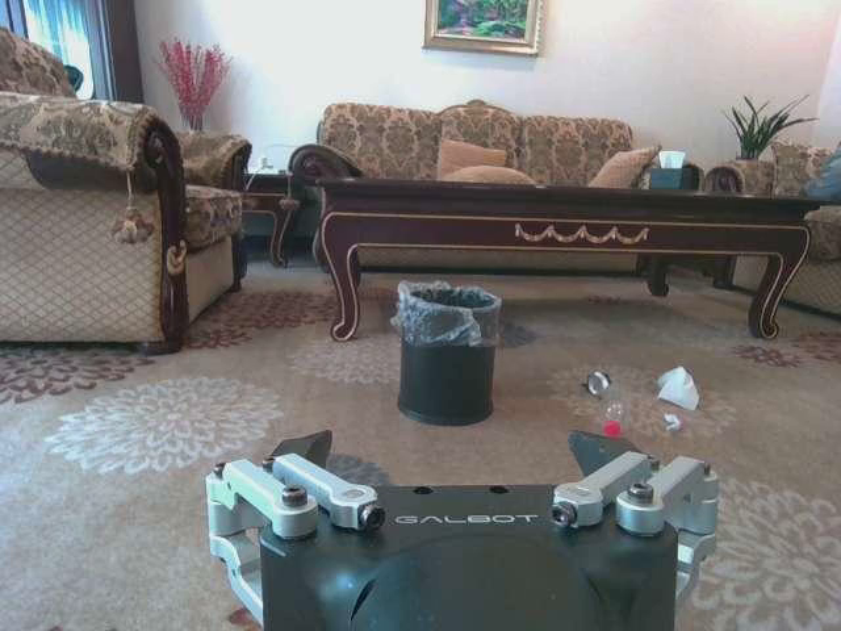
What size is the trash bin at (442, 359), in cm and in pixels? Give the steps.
True size ≈ 33.5 cm
Opposite edges: (437, 424), (449, 285)
Apparent size = √((449 - 437)² + (424 - 285)²) = 140 px
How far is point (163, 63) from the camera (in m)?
3.319
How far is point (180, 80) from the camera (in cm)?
315.9
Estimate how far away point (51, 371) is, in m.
1.340
